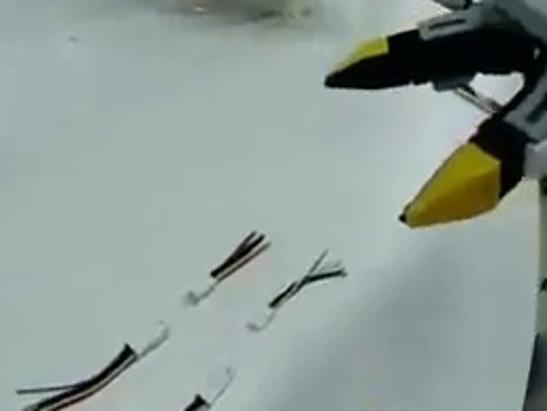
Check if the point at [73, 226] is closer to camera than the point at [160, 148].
yes

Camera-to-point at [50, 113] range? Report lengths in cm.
37.3 cm

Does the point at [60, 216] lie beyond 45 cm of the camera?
no

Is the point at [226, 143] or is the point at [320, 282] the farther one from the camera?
the point at [226, 143]

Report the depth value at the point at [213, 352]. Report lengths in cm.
24.6 cm

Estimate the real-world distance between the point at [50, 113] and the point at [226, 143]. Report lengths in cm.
16.8 cm

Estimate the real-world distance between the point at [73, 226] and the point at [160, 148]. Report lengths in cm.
12.0 cm

